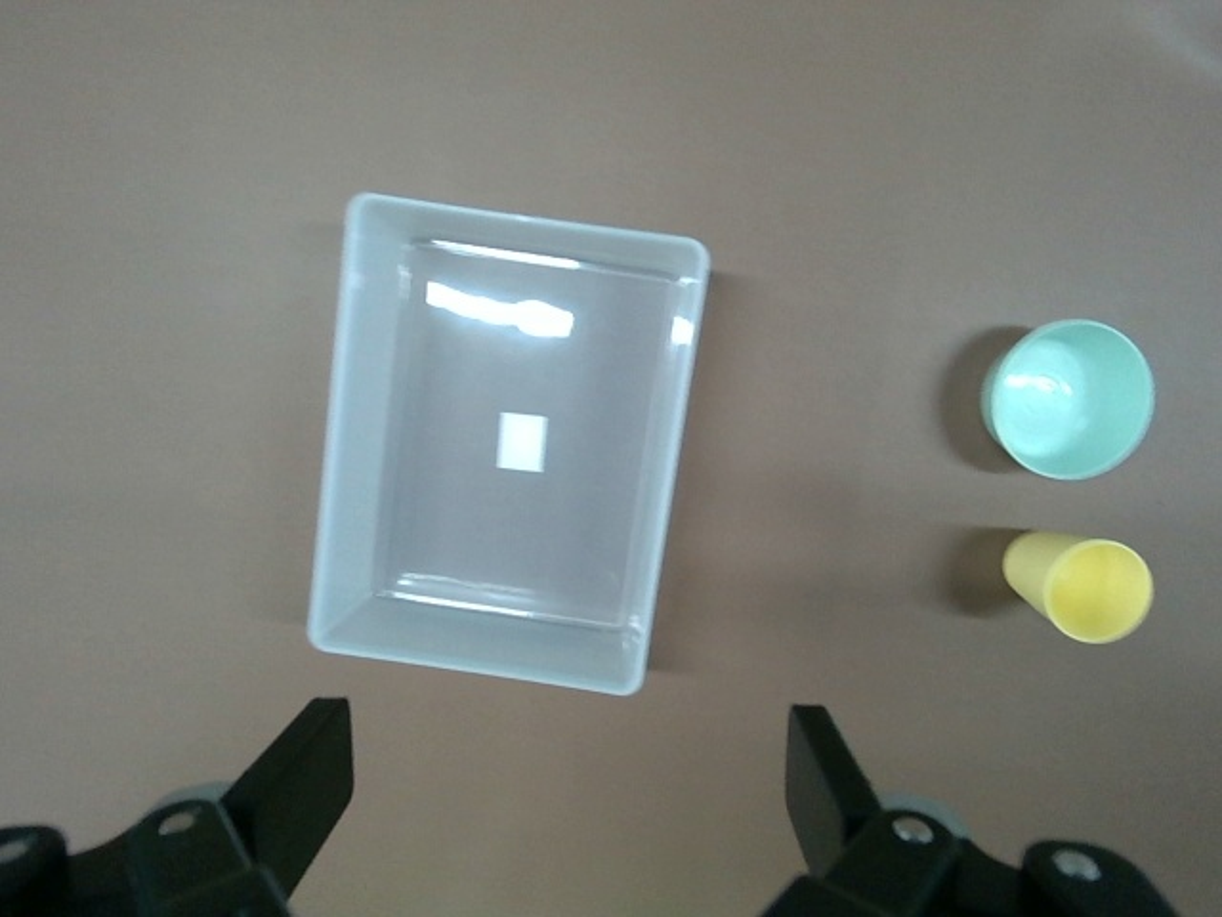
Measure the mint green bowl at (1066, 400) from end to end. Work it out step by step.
Real span ≈ 11.9 cm
Edge pixels: (1019, 341), (1124, 457)
Apparent span = √((1124 − 1019)² + (457 − 341)²) = 156 px
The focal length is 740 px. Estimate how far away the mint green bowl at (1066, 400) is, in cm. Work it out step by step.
Depth = focal length × real span / apparent span = 740 × 11.9 / 156 = 56.4 cm
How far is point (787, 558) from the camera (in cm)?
62.2
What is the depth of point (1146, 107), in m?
0.575
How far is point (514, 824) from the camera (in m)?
0.653
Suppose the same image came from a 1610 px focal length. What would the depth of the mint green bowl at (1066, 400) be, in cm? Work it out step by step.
Depth = focal length × real span / apparent span = 1610 × 11.9 / 156 = 122.8 cm
